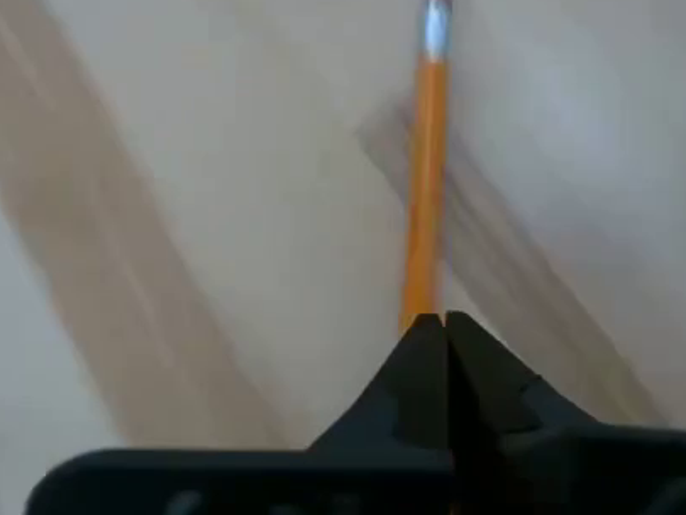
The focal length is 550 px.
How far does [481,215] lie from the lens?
5.47 inches

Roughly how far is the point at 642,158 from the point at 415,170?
5.7 centimetres

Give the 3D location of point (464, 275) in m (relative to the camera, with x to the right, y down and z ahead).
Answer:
(0.031, 0.004, 0.138)

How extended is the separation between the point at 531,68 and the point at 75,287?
0.14 meters

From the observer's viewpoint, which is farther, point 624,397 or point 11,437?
point 11,437

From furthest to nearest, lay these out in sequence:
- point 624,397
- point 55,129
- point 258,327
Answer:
point 55,129
point 258,327
point 624,397

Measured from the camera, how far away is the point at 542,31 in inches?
5.56

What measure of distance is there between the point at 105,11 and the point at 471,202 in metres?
0.13

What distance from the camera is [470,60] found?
0.475ft

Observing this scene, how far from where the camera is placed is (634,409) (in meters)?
0.12

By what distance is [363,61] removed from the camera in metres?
0.15

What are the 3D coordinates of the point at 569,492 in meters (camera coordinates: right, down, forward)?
(0.018, 0.019, 0.043)

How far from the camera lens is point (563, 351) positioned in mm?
130

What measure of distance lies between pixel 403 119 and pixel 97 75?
98mm

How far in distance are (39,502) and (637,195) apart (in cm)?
13.5

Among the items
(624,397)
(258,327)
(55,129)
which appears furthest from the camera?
(55,129)

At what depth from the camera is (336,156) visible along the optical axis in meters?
0.15

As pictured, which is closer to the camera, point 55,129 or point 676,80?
point 676,80

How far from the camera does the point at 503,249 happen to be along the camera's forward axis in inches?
5.38

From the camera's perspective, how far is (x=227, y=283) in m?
0.15

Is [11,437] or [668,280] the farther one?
[11,437]

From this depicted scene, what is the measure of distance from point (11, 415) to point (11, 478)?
17 mm

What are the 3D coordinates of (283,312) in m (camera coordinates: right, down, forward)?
(-0.016, 0.015, 0.148)
